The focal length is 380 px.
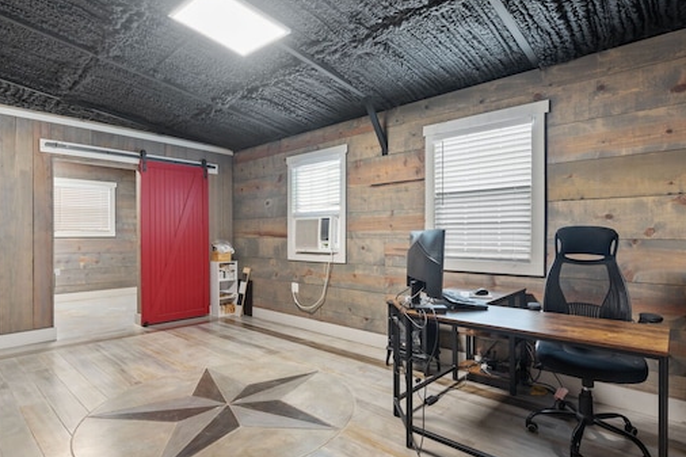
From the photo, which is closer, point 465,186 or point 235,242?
point 465,186

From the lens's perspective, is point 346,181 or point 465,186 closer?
point 465,186

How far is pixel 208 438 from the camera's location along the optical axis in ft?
7.26

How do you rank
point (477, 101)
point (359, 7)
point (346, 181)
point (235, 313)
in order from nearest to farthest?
point (359, 7) < point (477, 101) < point (346, 181) < point (235, 313)

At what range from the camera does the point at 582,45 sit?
255 centimetres

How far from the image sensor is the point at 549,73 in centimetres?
282

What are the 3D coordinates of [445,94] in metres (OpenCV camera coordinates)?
(0.93, -1.22, 3.42)

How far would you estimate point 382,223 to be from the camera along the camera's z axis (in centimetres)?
389

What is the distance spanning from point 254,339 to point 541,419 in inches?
116

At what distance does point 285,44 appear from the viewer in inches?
107

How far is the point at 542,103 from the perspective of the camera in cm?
283

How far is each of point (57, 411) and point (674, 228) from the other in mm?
4202

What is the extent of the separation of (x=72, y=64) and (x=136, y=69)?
19.0 inches

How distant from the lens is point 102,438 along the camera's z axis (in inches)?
87.5

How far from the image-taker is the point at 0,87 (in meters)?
3.59

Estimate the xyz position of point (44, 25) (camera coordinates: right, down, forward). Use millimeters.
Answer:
(-2009, -1368, 2575)

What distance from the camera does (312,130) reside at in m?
4.66

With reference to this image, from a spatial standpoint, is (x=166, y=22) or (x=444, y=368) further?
(x=444, y=368)

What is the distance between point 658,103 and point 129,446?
383cm

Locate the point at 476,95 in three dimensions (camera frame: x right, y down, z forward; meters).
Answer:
(1.15, -1.14, 3.22)

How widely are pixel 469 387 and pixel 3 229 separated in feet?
16.0

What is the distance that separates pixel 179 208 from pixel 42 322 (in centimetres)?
200

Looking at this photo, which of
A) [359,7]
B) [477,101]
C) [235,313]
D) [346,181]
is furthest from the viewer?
[235,313]
